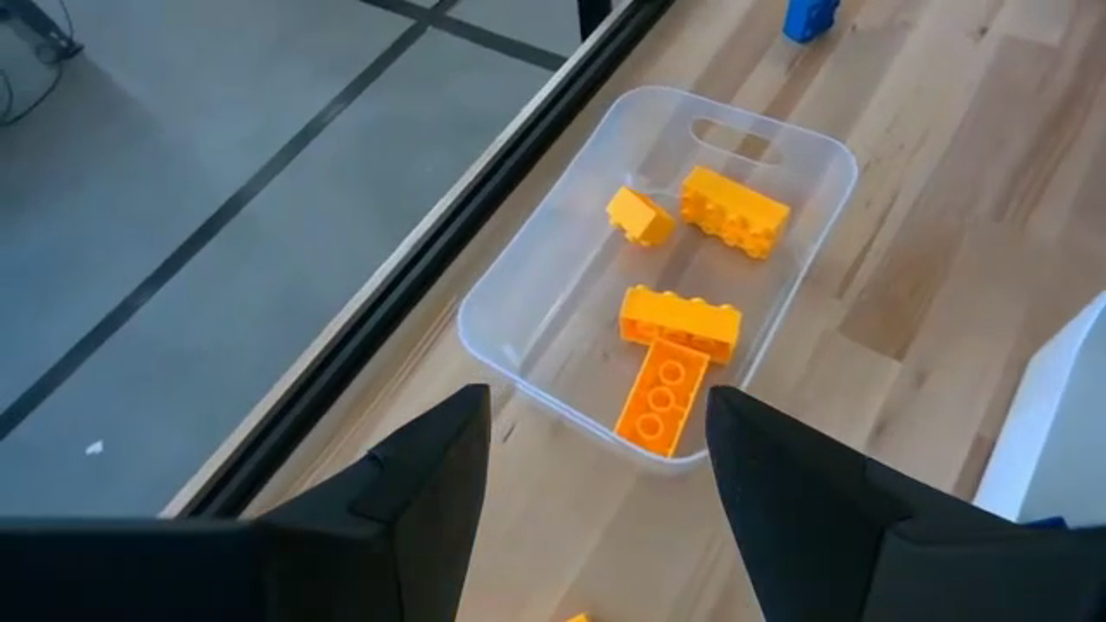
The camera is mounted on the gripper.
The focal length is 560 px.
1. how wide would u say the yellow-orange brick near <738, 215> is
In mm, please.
about 34 mm
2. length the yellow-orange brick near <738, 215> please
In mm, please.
about 66 mm
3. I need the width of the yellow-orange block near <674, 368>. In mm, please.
about 33 mm
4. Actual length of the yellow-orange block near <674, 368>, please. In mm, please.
about 59 mm
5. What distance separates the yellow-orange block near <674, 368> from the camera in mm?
about 308 mm
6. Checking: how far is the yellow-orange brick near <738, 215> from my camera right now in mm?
about 338 mm
